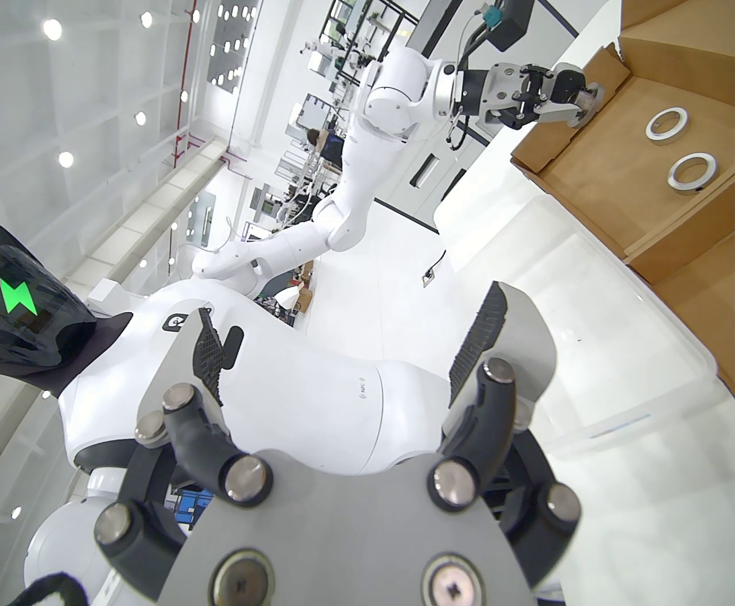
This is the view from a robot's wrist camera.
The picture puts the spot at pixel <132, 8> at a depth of 3.25m.
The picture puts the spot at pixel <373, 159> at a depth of 0.48m.
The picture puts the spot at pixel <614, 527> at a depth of 0.25m.
